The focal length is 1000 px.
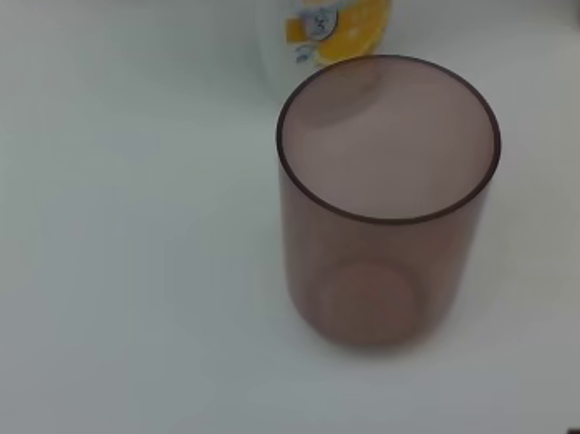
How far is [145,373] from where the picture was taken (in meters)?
0.386

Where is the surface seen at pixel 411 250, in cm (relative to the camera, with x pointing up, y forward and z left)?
(-1.1, 31.8, -3.8)

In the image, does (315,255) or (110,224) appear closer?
(315,255)

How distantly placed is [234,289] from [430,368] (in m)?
0.082

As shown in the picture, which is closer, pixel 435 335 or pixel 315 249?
pixel 315 249

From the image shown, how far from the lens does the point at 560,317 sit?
1.329 ft

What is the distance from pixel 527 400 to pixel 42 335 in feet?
0.612

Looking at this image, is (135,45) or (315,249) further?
(135,45)

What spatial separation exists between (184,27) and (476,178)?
21.1 cm

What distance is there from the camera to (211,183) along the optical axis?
17.29 inches

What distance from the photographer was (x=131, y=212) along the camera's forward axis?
0.429m

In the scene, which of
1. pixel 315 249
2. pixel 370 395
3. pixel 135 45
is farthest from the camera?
pixel 135 45

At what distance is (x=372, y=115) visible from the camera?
0.361 metres

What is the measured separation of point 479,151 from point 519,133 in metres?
0.126

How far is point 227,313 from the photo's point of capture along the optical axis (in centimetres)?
40.2

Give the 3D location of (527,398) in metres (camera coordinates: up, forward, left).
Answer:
(-0.067, 0.385, -0.087)

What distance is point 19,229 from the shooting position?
1.388ft

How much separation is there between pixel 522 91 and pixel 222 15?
147 mm

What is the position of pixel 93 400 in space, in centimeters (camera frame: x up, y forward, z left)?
(-7.0, 37.9, 7.4)

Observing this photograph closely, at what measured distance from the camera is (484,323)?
1.321 ft

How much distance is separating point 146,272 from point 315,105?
11.3 centimetres

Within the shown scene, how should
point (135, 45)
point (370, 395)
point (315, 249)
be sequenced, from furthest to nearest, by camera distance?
point (135, 45) > point (370, 395) > point (315, 249)

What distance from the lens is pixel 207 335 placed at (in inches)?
15.59
